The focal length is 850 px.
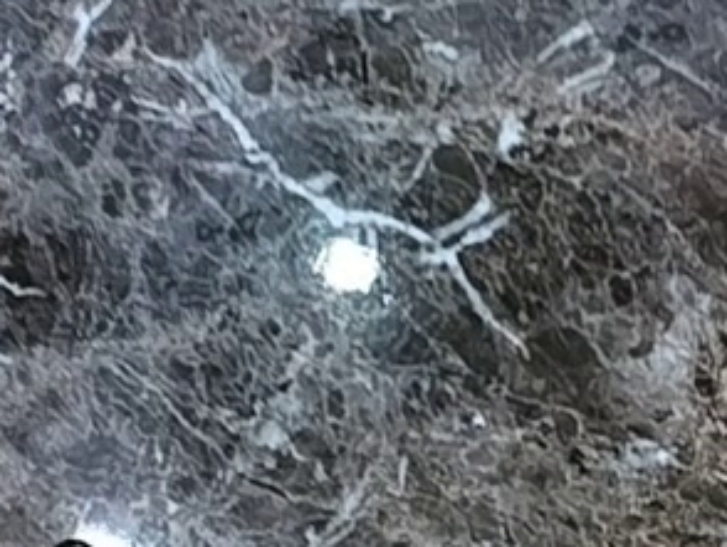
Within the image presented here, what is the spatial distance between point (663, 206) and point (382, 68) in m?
0.123

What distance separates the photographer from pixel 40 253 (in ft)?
1.234

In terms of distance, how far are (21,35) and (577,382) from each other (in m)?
0.346

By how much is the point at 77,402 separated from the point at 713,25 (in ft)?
0.956

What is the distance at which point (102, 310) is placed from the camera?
1.153ft

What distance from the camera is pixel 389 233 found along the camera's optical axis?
0.995 feet

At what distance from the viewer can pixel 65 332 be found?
358mm

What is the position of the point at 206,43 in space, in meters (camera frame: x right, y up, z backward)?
(-0.072, 0.101, -0.366)

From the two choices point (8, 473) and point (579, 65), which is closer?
point (579, 65)

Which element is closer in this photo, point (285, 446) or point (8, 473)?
point (285, 446)

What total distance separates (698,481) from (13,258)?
1.023 feet

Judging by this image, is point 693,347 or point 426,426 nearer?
point 693,347

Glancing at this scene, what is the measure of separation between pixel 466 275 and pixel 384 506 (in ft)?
0.273

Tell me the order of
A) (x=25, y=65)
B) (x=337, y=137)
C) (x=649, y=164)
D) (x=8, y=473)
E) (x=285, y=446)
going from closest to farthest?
(x=649, y=164)
(x=285, y=446)
(x=337, y=137)
(x=8, y=473)
(x=25, y=65)

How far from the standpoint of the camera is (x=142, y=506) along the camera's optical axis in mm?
320

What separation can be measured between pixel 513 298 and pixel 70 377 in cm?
19.3

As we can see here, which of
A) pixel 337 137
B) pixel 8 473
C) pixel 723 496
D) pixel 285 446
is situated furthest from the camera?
pixel 8 473

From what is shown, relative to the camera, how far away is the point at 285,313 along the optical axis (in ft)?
1.027

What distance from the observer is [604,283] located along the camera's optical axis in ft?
0.874

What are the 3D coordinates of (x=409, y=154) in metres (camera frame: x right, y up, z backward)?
(0.017, 0.043, -0.308)

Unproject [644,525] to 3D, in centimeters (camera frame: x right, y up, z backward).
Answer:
(8.4, -7.9, -24.3)

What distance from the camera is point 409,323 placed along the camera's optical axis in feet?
0.958

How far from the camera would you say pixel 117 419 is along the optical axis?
33.5cm
